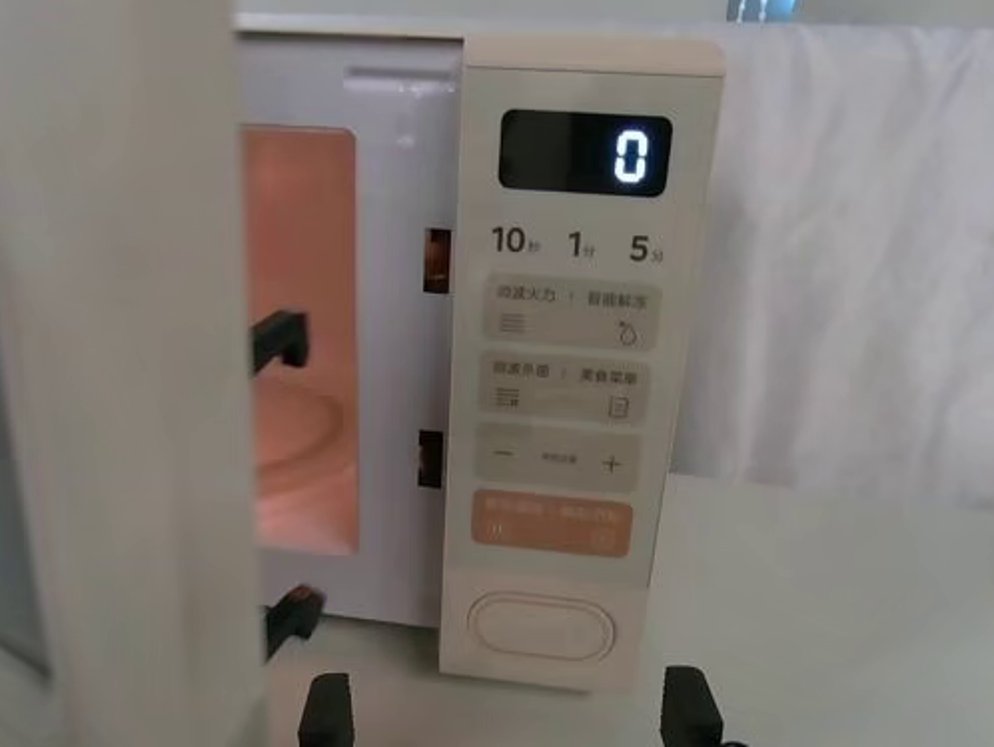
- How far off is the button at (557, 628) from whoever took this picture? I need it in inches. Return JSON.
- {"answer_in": 11.9}
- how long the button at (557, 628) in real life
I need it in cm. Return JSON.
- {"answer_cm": 5.6}
